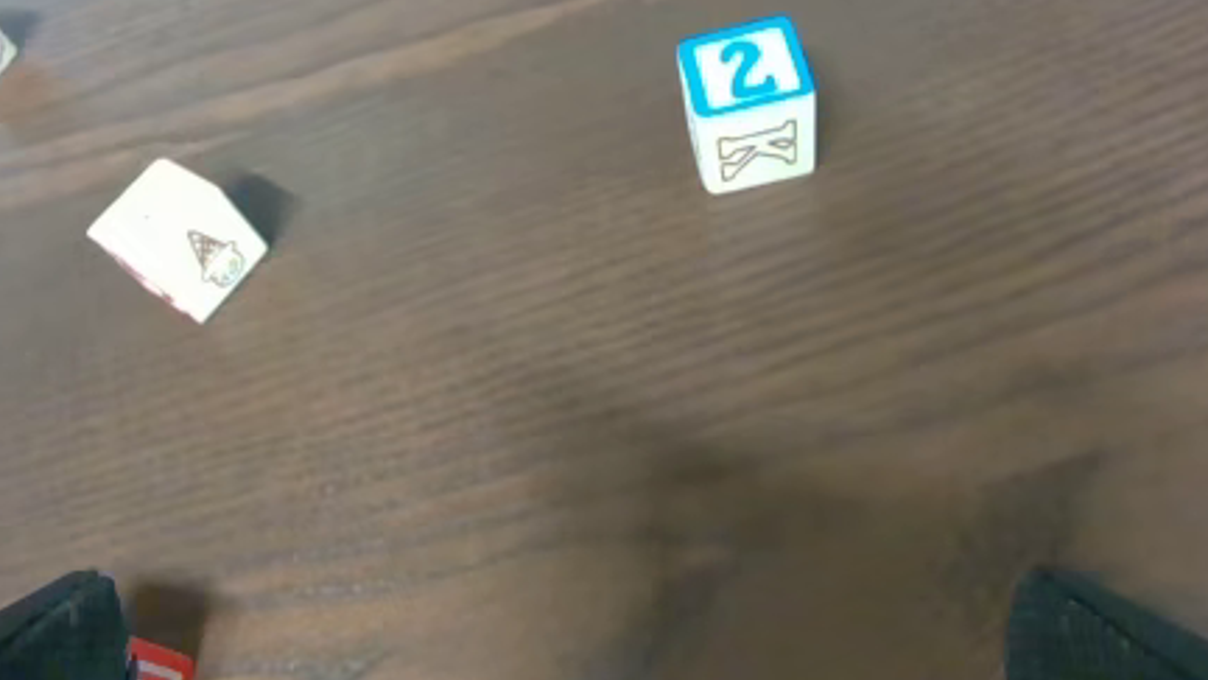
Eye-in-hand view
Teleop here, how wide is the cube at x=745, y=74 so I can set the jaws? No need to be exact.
0.03 m
